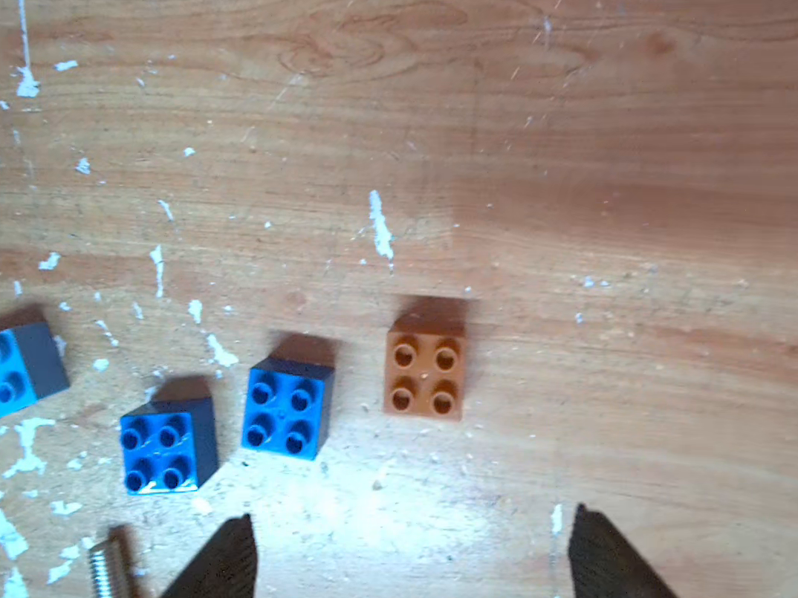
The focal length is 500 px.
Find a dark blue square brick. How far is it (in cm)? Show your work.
Pixel: (287, 397)
Edges: (247, 401), (327, 414)
Size in the image = sqrt((327 - 247)^2 + (414 - 401)^2) = 81 px
Real size ≈ 3.2 cm
Depth = focal length * real size / size in the image = 500 * 3.2 / 81 = 19.8 cm
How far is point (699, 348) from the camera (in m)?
0.208
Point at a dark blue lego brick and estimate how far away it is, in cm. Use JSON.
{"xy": [0, 375], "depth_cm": 21.4}
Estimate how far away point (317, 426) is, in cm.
20.1
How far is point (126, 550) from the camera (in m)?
0.231
